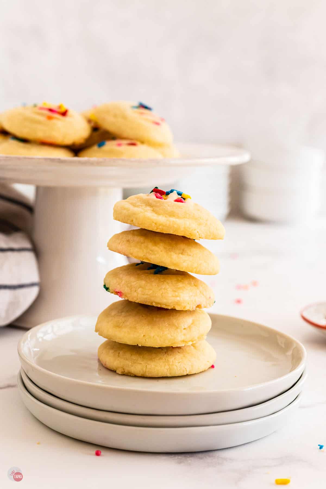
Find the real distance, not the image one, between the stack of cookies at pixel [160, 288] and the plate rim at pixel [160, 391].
0.066 m
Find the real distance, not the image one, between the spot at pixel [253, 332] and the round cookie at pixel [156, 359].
0.094 m
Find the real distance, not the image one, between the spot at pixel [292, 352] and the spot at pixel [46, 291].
0.228 m
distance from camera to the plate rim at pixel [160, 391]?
0.442 m
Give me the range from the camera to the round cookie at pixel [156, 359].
0.494 m
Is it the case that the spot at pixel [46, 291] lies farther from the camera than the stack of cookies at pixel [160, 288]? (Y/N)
Y
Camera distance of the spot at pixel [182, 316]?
0.498 m
